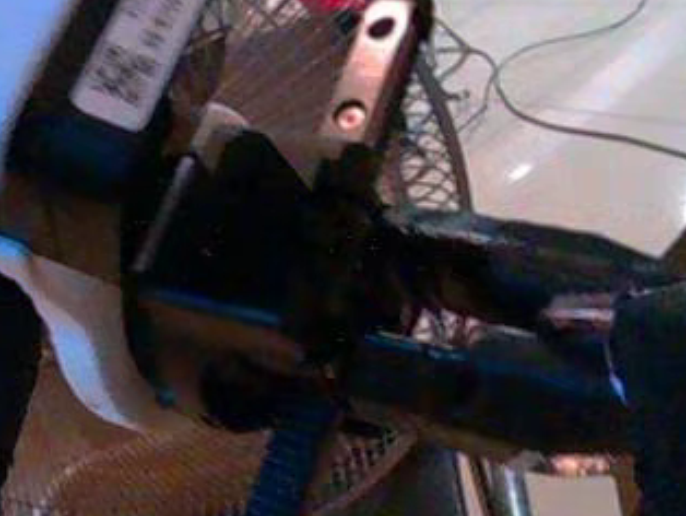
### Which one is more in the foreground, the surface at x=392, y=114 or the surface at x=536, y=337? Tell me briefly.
The surface at x=536, y=337 is the nearer one.

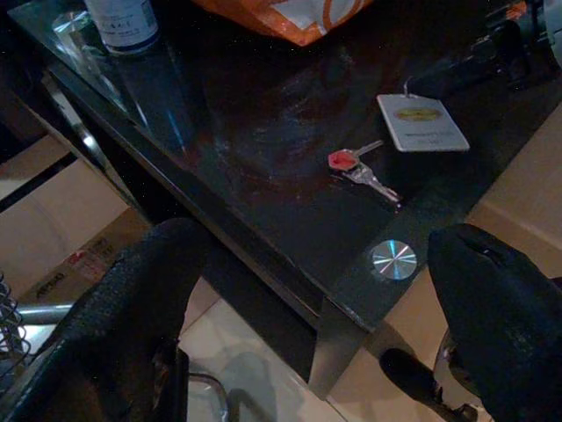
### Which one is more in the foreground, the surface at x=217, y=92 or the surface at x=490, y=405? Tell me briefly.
The surface at x=490, y=405 is the nearer one.

